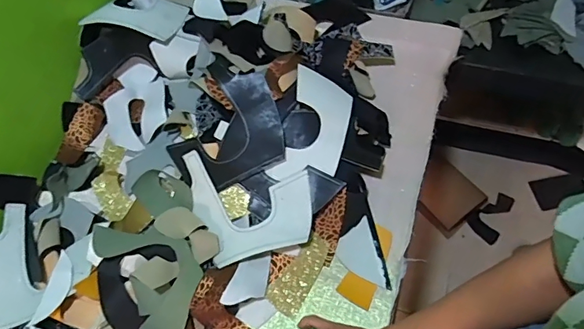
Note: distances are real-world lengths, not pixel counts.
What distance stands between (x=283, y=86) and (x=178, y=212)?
0.812ft

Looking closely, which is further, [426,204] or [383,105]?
[426,204]

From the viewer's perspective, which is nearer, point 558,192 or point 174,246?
point 174,246

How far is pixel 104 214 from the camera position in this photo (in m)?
0.718

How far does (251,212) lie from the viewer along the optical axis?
0.658 m

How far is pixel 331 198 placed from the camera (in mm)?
657

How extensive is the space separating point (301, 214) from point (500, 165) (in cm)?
111.4

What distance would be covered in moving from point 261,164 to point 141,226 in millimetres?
217

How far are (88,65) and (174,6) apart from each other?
0.587 ft

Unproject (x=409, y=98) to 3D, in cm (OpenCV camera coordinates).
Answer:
(20.7, -11.7, 78.9)

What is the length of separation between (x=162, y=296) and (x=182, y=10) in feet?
1.546

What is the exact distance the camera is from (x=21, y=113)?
0.672 m

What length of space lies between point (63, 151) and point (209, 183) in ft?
0.919

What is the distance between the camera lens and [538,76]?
916mm

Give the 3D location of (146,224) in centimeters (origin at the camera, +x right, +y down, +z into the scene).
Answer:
(-22.6, 9.3, 69.6)

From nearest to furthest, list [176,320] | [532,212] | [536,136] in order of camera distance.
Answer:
[176,320]
[536,136]
[532,212]

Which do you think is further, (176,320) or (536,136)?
(536,136)

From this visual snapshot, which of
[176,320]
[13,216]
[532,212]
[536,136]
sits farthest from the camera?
[532,212]

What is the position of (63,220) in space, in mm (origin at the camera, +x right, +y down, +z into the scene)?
(-365, 90, 715)

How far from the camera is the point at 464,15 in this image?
0.986 m

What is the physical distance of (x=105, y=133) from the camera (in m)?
0.784

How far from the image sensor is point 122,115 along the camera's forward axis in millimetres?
772

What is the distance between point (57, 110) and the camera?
0.744 metres
